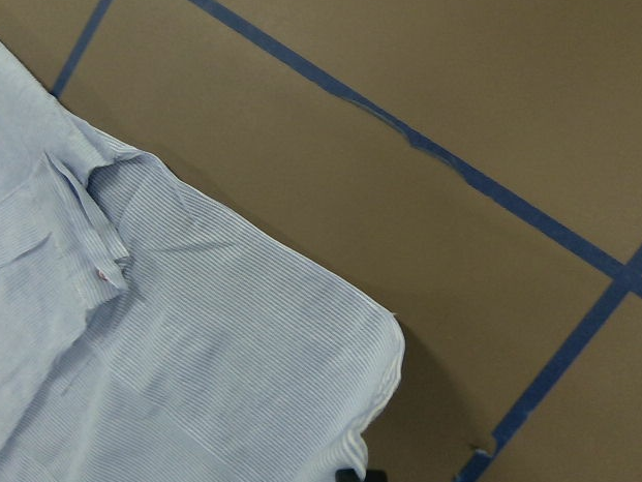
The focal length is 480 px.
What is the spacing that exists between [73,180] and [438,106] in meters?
0.26

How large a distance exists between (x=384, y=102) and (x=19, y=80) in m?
0.28

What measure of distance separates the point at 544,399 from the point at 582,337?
1.64 inches

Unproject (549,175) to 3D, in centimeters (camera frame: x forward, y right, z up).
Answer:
(27.6, 13.2, 3.8)

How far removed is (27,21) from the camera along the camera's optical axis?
0.38 metres

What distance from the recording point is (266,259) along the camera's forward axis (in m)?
0.32

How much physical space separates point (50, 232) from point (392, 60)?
27.7cm

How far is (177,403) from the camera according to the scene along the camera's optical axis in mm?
334

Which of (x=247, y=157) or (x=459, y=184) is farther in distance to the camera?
(x=247, y=157)

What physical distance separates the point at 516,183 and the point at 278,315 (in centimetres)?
16.9

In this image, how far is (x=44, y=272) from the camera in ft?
1.18

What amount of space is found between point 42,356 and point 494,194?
0.35 m

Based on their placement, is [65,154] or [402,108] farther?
[65,154]

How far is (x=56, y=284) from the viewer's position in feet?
1.17

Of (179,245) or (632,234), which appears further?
(179,245)

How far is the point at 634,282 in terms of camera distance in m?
0.26

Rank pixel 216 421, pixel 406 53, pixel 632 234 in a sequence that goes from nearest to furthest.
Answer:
pixel 632 234 < pixel 406 53 < pixel 216 421

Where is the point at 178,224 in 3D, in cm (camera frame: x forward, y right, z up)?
(33.7, -10.1, 1.1)

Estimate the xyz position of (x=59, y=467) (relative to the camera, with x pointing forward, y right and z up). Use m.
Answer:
(0.361, -0.199, -0.172)

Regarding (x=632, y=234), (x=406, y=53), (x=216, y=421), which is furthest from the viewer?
(x=216, y=421)

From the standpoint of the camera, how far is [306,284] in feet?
1.02

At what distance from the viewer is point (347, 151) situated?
30.9 centimetres

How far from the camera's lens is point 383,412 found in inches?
11.73
